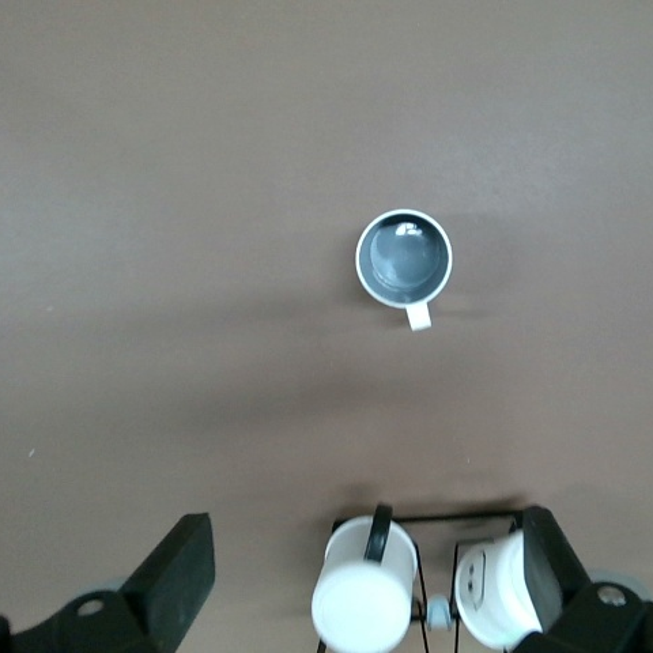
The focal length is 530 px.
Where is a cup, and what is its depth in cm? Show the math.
Position in the image: (362, 597)
Endpoints: (321, 573), (412, 585)
Size in pixels = √((412 - 321)² + (585 - 573)²) = 92 px
Actual size ≈ 8.2 cm
Depth = focal length · actual size / size in pixels = 530 · 8.2 / 92 = 47.2 cm
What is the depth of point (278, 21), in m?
0.501
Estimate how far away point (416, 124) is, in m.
0.516
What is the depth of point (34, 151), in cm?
53.1
